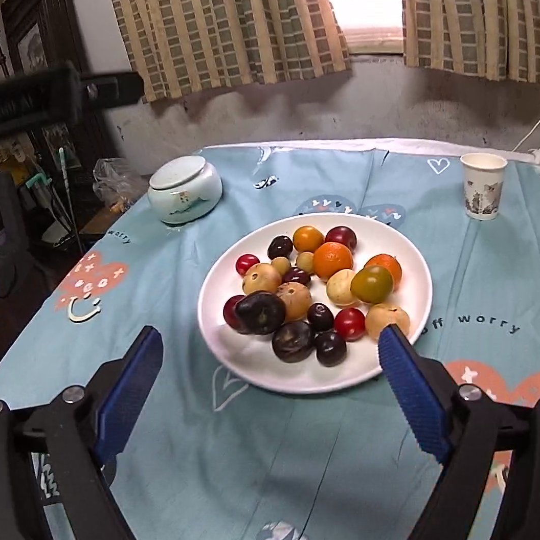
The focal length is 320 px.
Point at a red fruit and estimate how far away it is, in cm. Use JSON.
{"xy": [349, 323], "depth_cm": 28.0}
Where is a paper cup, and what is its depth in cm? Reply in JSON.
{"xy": [482, 169], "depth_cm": 33.2}
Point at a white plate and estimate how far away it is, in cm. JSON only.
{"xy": [249, 355], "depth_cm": 30.2}
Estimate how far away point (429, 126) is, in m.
0.93
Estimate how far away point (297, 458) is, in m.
0.22
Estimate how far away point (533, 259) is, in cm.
29.4
